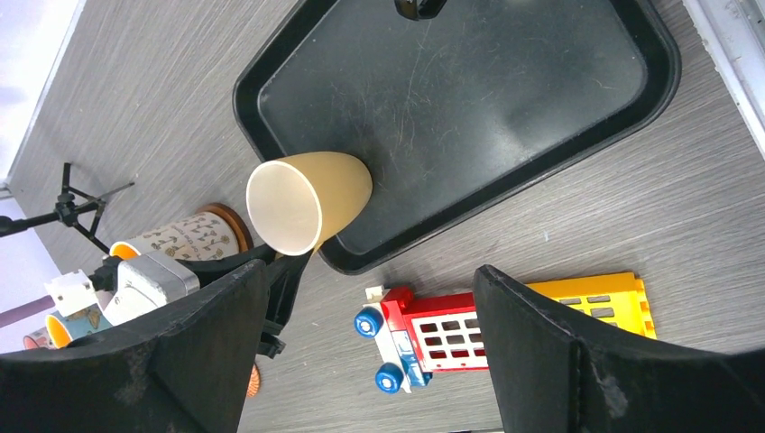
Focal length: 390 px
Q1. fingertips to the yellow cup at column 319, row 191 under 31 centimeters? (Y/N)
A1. Y

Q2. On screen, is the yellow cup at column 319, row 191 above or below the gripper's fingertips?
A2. above

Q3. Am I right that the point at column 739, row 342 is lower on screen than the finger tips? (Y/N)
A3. Y

